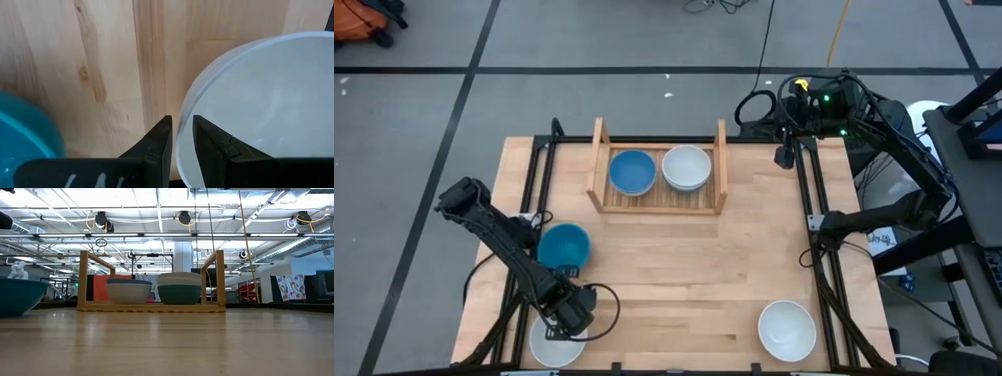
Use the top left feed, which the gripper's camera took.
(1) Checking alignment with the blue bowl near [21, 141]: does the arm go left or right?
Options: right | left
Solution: left
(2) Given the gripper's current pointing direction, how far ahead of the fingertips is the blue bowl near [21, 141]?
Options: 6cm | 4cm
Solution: 4cm
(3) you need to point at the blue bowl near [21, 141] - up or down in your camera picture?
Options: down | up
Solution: down
